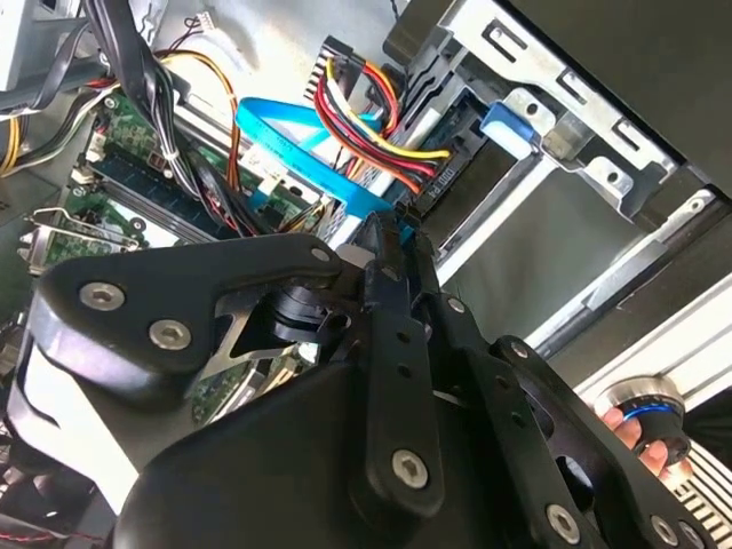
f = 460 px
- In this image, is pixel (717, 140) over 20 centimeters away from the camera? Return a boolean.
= false
